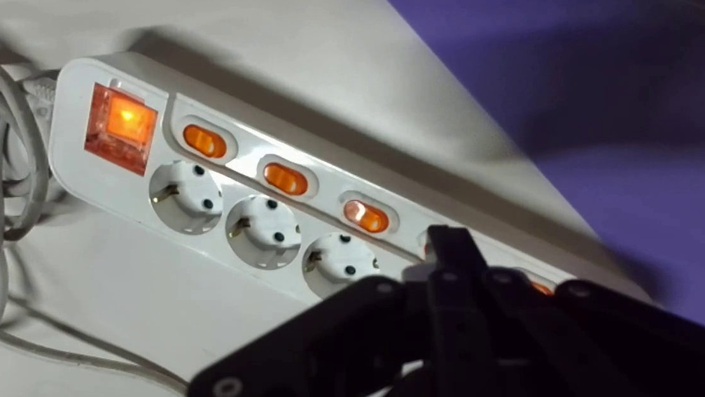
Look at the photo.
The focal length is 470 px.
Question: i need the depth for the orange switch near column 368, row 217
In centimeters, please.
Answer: 21.7

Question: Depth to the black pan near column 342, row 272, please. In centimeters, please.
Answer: Not in the image

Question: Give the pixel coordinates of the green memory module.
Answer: No green memory module in view

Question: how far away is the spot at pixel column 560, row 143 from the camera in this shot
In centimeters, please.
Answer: 22.6

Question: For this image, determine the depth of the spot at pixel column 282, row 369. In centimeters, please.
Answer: 9.0

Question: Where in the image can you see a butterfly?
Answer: Not visible

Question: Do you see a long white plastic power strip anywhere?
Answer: Yes

